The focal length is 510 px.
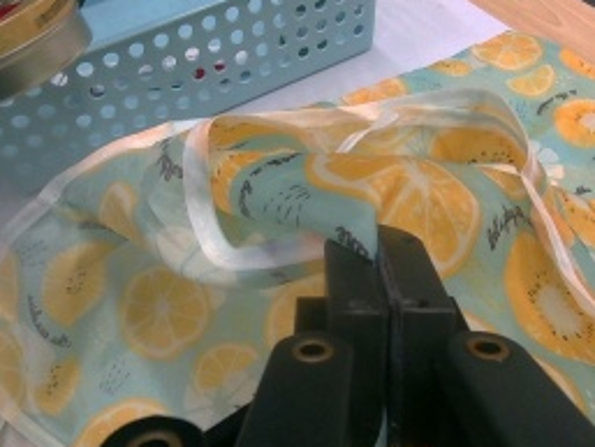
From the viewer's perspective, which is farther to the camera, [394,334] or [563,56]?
[563,56]

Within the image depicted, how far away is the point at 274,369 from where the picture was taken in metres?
0.068

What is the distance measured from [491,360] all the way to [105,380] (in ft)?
0.721

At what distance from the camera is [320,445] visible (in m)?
0.054

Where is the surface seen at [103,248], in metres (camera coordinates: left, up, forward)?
(0.091, -0.012, 0.241)

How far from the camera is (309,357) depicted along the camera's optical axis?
71mm

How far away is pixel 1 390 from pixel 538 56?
0.375 meters

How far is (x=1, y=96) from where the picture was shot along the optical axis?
7.51 inches

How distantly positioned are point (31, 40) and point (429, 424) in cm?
18.8

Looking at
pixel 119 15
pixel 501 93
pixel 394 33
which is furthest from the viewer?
pixel 119 15

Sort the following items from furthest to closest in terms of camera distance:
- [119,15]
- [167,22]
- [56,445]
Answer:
[119,15] > [167,22] > [56,445]

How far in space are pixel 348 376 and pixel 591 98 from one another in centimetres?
32.5

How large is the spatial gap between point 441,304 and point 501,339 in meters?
0.011

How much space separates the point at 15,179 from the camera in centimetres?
31.5

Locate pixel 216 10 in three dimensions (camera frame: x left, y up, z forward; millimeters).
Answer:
(46, 122, 296)

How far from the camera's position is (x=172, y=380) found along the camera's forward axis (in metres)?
0.240

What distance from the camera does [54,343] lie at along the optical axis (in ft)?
0.800

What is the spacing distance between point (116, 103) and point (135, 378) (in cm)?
16.3

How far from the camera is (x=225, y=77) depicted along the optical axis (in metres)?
0.333

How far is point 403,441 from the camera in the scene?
0.079 metres

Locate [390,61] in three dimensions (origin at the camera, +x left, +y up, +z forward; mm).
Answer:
(-68, 118, 368)

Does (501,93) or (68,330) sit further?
(501,93)

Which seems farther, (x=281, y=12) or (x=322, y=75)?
(x=322, y=75)
